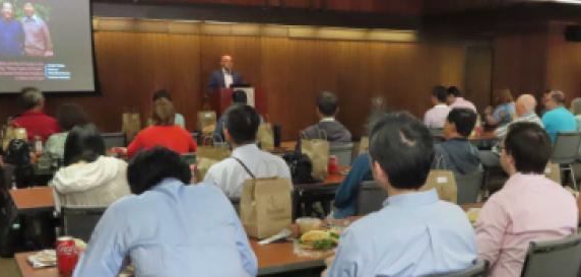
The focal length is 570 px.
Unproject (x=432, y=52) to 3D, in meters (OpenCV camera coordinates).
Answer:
(3.25, -1.98, 13.10)

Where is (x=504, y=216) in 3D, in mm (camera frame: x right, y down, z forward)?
(864, 316, 2318)

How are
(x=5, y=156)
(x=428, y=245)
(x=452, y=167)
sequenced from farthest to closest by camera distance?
(x=5, y=156), (x=452, y=167), (x=428, y=245)

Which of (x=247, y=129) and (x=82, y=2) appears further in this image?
(x=82, y=2)

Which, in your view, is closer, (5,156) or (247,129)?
(247,129)

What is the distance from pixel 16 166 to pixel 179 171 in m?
3.56

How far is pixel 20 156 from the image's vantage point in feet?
16.5

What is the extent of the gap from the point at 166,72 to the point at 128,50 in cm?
78

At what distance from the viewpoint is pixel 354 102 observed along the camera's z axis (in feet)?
40.7

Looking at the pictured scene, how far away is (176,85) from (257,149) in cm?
745

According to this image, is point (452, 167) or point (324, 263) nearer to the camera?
point (324, 263)

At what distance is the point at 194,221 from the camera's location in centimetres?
198

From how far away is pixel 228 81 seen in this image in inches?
387

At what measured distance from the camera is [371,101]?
1255cm

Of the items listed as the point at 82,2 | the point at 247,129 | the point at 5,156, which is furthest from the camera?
the point at 82,2

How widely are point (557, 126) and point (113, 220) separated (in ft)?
21.4

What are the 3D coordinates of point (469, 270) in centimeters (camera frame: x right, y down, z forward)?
(53, 39, 170)

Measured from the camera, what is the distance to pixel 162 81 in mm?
10350

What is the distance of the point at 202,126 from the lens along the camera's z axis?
748 centimetres

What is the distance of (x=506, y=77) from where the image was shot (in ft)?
38.9

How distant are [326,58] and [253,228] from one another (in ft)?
31.2

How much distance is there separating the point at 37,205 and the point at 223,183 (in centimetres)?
129

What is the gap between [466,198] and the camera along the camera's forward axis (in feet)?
12.7
